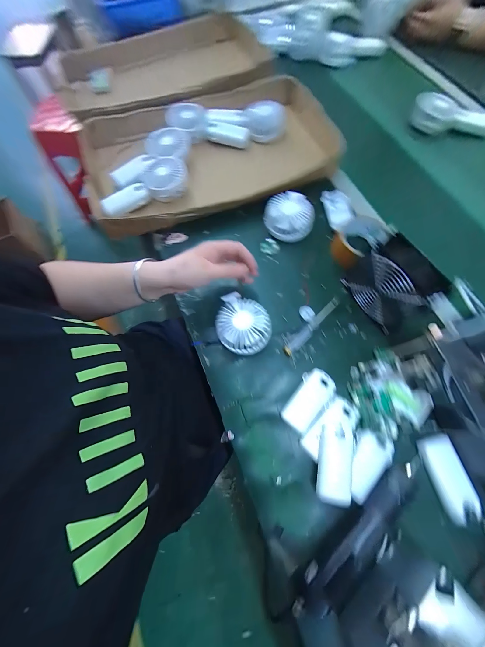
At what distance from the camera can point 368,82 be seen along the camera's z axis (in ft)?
2.633

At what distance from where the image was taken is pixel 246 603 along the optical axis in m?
0.818

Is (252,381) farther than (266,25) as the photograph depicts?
No

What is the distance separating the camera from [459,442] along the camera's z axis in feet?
1.088

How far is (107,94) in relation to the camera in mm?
584

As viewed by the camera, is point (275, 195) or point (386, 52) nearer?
point (275, 195)

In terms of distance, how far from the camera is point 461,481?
309 mm

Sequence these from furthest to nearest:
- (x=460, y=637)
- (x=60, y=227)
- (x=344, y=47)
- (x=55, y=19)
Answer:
(x=60, y=227) → (x=55, y=19) → (x=344, y=47) → (x=460, y=637)

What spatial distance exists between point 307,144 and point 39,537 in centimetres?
73.6

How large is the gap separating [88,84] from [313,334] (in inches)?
32.75

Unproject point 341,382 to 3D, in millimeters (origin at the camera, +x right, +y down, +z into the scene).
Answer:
(159, 96, 372)

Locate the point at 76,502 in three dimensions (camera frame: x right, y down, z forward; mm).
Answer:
(-129, 139, 179)

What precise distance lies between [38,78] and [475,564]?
1.984 metres

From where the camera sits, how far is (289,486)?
328 mm

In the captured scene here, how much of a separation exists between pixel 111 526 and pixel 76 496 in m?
0.036

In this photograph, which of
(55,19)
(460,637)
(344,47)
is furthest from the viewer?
(55,19)

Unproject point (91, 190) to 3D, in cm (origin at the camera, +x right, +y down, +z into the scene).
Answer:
(-30.0, -26.4, 45.9)

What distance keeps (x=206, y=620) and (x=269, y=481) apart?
36.48 inches

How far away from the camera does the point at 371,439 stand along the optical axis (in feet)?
1.101

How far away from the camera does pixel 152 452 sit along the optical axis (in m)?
0.248

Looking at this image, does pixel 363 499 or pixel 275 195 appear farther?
pixel 275 195

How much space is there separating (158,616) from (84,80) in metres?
1.626

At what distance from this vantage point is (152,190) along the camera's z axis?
45.9 centimetres
